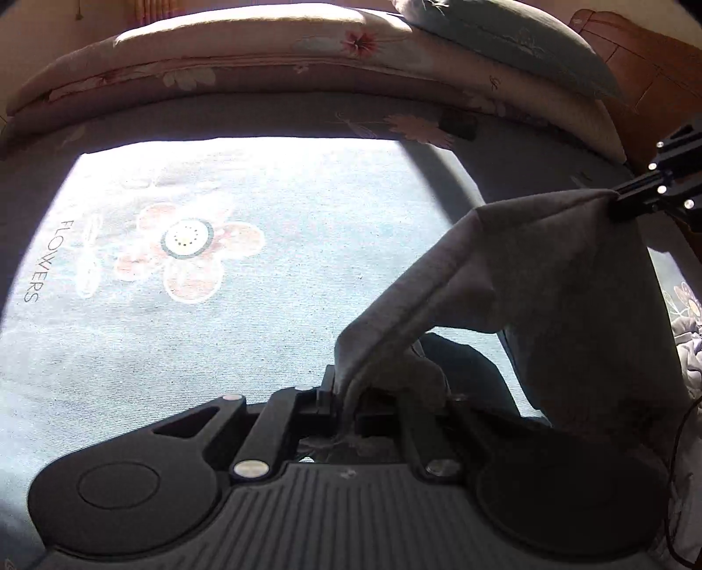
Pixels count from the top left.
> Which lies at the greater depth: point (171, 383) or the blue bed sheet located at (263, 333)?
Farther: the blue bed sheet located at (263, 333)
> Between the folded floral quilt located at (263, 57) and the blue-grey pillow located at (504, 39), how far is it?
Estimated: 0.538 m.
> I want the one farther from the camera, point (173, 367) or the blue-grey pillow located at (504, 39).
It would be the blue-grey pillow located at (504, 39).
> In this image, which is closer: the folded floral quilt located at (263, 57) or point (146, 213)?
Point (146, 213), it seems.
> How far would I have to move to get from the blue bed sheet located at (263, 333) to point (146, 213) in a straight line?
Just about 0.228 m.
> is point (542, 455) nearer to camera compared to point (232, 228)
Yep.
